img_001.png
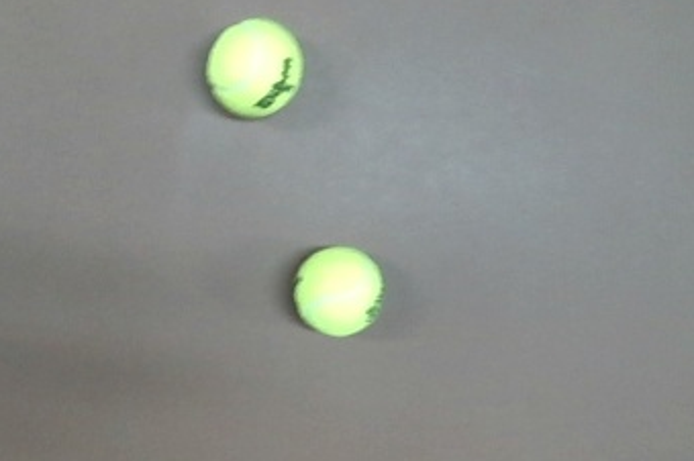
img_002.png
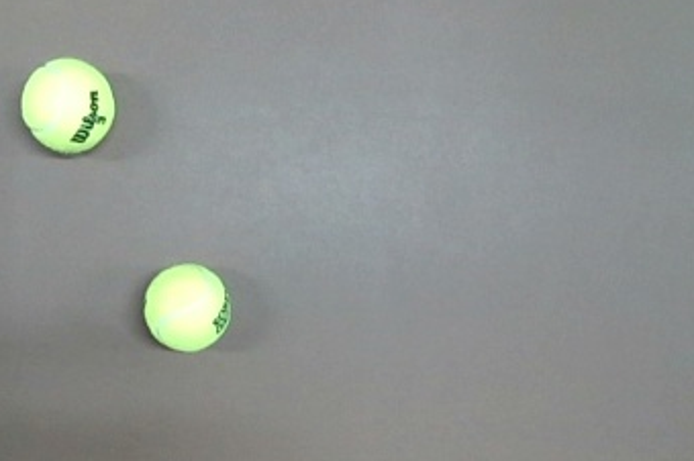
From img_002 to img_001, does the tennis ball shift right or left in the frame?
Right
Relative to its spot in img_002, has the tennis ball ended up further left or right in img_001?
Right
